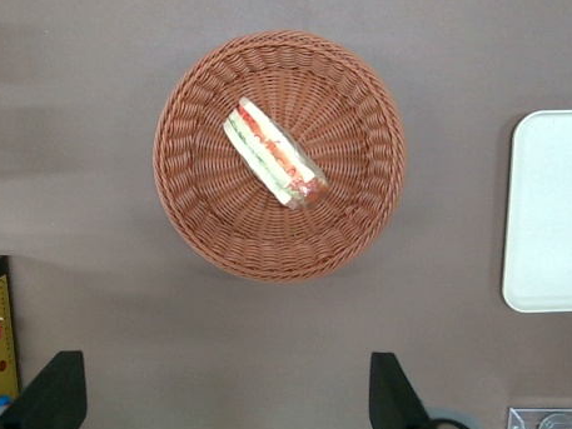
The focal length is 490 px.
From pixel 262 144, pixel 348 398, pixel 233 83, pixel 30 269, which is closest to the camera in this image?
pixel 262 144

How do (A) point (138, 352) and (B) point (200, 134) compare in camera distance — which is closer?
(B) point (200, 134)

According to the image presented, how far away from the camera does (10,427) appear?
11.1 cm

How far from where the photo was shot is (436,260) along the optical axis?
65.2 cm

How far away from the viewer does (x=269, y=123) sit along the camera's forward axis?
0.534 meters

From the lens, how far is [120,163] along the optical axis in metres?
0.616

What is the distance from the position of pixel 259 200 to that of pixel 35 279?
0.326 meters

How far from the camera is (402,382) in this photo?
12.9cm

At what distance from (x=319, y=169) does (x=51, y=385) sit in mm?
444

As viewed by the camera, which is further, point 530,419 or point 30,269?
point 530,419

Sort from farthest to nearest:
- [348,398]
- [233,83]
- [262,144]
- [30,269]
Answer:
[348,398], [30,269], [233,83], [262,144]

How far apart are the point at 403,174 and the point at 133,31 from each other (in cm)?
36.8

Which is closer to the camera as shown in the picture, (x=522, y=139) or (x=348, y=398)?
(x=522, y=139)

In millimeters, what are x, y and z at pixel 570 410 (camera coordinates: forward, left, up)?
(702, -400, -277)

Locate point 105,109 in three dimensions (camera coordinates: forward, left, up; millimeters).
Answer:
(600, 228, 133)

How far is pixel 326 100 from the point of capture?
0.589m

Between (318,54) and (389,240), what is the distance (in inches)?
10.15

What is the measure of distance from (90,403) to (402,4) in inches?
26.81

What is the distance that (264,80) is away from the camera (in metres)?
0.582

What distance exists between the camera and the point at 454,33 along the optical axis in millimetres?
590

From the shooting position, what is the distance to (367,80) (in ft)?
1.775

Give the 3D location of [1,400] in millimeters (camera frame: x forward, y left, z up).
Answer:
(626, 374, -245)

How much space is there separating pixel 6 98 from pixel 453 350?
67.9 centimetres
